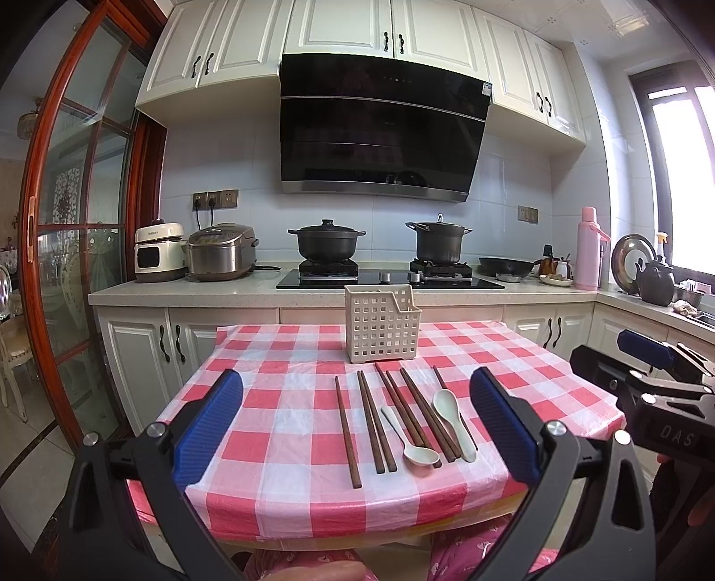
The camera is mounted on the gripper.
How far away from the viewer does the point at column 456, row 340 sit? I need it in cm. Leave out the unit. 67.9
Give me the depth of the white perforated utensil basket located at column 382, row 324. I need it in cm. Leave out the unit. 54.1
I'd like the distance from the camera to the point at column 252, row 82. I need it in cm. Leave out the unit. 82.7
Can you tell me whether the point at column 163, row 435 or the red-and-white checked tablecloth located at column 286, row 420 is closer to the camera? point at column 163, row 435
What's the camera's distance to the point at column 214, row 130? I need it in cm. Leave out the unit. 113.6
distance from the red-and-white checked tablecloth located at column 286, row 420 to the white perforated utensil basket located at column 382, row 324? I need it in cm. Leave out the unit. 26.7
